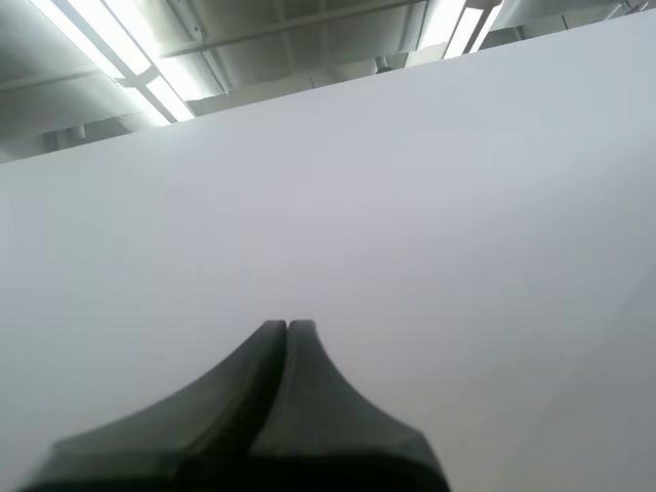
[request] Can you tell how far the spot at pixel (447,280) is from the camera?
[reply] 548 millimeters.
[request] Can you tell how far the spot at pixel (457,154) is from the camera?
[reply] 574 millimeters.
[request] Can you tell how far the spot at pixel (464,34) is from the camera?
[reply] 2383 millimeters.
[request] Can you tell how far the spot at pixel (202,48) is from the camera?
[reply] 2136 millimeters.
